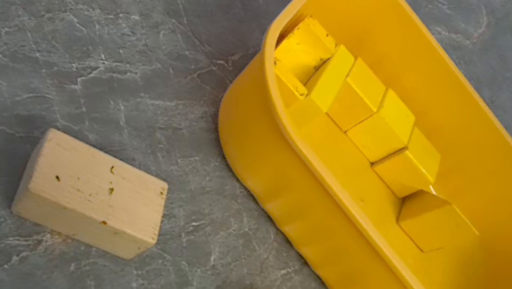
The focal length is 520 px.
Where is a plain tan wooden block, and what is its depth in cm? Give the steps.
Location: (81, 193)
Edges: (26, 167), (159, 228)
Size in the image = √((159 - 26)² + (228 - 167)²) = 146 px
Actual size ≈ 6.1 cm
Distance = focal length · actual size / size in the image = 520 · 6.1 / 146 = 21.7 cm
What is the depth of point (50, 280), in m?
0.227
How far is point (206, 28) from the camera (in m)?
0.331
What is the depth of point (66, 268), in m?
0.233
